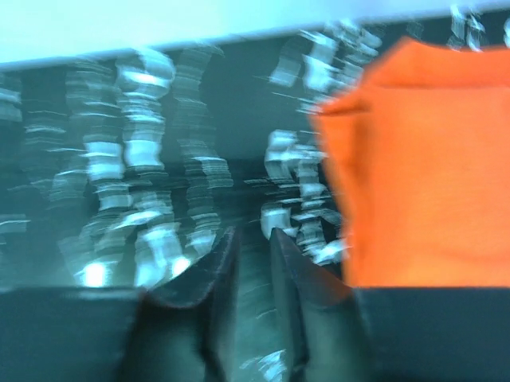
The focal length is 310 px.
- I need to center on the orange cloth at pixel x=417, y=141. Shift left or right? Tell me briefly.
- From what I can see, right.
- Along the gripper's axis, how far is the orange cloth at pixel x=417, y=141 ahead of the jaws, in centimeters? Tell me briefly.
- The orange cloth at pixel x=417, y=141 is 5.3 cm ahead.
